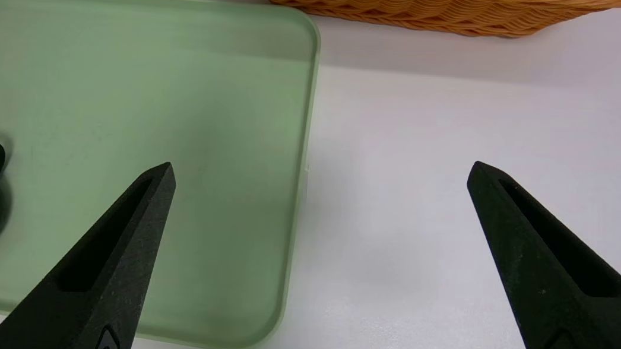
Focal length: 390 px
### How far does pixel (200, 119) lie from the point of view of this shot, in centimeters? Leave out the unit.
30.8

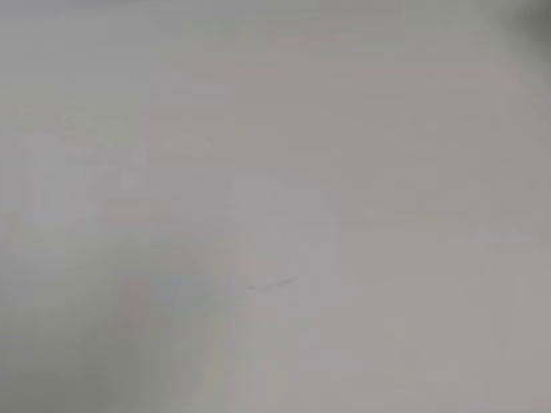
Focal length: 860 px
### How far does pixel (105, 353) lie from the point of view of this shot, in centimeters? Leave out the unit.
31.3

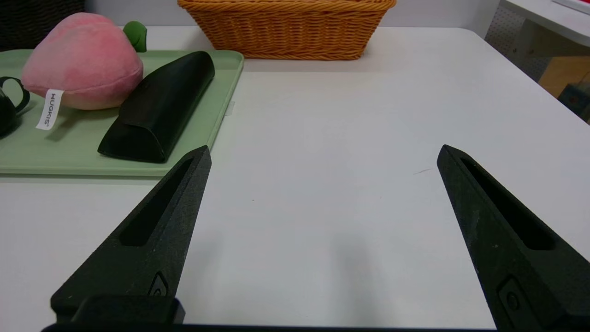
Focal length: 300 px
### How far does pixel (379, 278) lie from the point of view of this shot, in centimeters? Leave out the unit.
19.0

